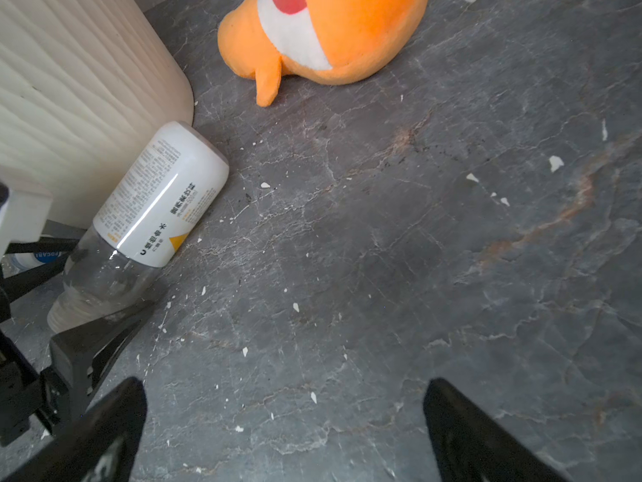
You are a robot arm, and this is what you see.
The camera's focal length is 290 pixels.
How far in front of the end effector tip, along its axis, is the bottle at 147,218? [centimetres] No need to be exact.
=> 14 cm.
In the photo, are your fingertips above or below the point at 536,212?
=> Below.
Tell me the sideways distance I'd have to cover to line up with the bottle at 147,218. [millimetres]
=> Left: 106 mm.
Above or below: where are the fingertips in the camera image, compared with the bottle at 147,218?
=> Below.
